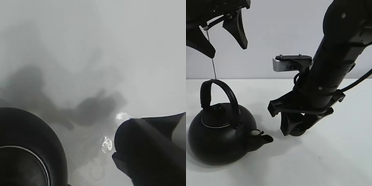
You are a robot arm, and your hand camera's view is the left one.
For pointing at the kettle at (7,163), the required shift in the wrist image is down.
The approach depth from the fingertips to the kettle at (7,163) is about 4 inches.
